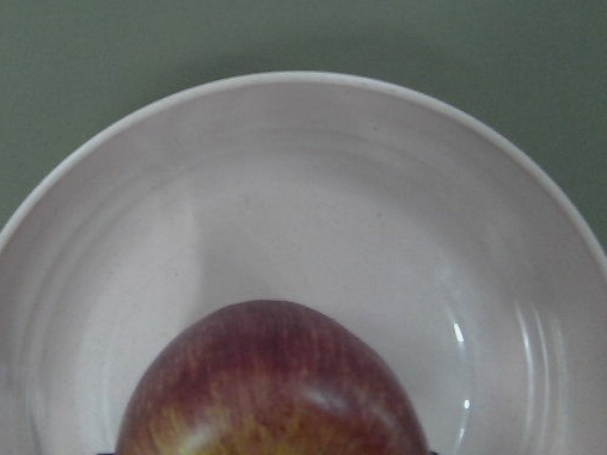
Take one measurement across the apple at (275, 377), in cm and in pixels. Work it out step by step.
Real size ≈ 6.4 cm
Edge pixels: (142, 377), (394, 377)
Size in pixels = 394 - 142 = 252 px
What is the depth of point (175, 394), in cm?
11.9
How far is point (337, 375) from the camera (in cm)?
12.2
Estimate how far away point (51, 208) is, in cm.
16.1
